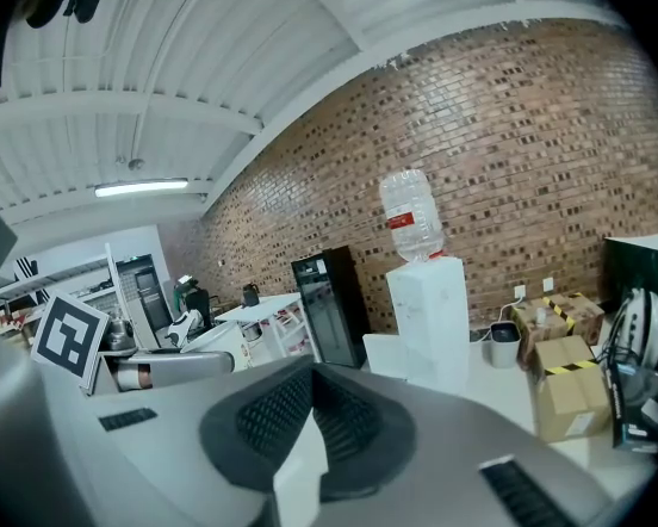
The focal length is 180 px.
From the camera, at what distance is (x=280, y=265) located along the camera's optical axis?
213.4 cm

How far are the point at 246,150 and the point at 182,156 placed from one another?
3.112 ft

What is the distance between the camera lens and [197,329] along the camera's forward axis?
1484 millimetres

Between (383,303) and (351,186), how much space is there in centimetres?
105.2

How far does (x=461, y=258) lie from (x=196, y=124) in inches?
114.92

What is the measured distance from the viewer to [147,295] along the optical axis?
12.099 ft

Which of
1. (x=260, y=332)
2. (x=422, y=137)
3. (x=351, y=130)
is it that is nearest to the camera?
(x=422, y=137)

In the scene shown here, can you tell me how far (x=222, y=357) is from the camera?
0.424 ft

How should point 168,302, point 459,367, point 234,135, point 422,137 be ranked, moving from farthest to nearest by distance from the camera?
point 168,302 → point 234,135 → point 422,137 → point 459,367

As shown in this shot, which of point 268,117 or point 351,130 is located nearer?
point 351,130

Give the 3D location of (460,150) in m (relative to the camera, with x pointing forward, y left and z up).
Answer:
(0.986, -0.915, 0.770)

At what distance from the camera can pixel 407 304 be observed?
0.86 metres

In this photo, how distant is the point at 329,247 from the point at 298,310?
66.0cm

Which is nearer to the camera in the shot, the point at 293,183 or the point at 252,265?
the point at 293,183

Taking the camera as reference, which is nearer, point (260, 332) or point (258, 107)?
point (258, 107)

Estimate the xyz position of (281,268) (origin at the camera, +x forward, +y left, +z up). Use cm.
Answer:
(213.2, 57.3, -6.4)

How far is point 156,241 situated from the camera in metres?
4.11

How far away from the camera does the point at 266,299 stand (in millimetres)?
1699

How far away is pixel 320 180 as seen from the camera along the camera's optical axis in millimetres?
1591

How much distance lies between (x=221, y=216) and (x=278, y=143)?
161.9cm

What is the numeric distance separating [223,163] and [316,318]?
8.897 ft

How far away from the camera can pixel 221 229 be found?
2709mm

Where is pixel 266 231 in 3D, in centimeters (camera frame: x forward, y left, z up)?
(212.7, 77.3, 39.8)
